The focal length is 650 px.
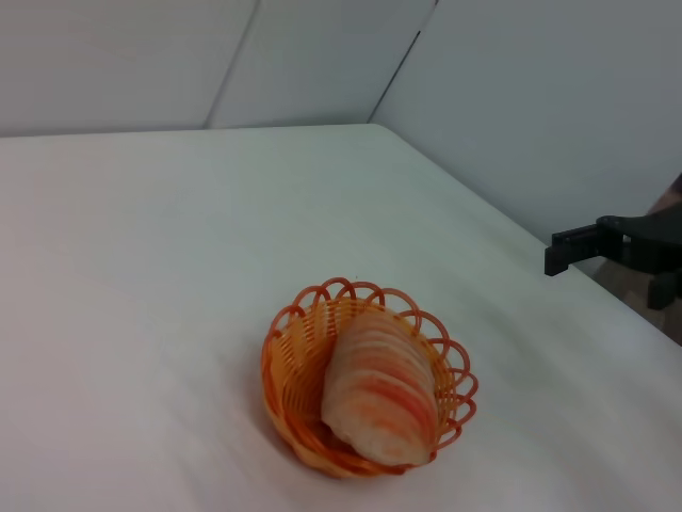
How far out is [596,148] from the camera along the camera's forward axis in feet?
2.699

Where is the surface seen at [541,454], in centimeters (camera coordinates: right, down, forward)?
(15.2, 14.3, 47.8)

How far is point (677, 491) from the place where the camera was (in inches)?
20.90

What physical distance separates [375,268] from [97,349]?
289mm

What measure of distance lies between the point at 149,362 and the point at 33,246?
105 mm

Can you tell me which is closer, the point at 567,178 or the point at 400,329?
the point at 400,329

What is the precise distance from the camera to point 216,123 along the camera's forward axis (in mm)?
663

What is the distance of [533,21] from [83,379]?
0.720m

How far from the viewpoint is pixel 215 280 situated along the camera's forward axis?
45.4cm

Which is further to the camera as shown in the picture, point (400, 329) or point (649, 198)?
point (649, 198)

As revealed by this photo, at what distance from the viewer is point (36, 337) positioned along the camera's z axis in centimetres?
34.0

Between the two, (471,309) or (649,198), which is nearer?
(471,309)

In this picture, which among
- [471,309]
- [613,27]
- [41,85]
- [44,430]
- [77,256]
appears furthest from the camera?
[613,27]

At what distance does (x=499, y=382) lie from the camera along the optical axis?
530 mm

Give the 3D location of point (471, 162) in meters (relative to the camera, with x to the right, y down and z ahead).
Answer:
(0.193, -0.136, 0.915)

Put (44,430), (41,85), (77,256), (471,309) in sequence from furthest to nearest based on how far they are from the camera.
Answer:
(471,309) → (41,85) → (77,256) → (44,430)

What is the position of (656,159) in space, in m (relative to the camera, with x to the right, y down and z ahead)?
(0.388, -0.120, 0.787)

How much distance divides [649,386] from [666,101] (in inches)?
13.24

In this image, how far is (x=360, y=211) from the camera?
670mm

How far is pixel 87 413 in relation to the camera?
12.53 inches

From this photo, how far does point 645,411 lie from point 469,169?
0.416m

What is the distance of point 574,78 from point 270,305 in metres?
0.558

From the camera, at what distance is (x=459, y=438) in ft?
1.463
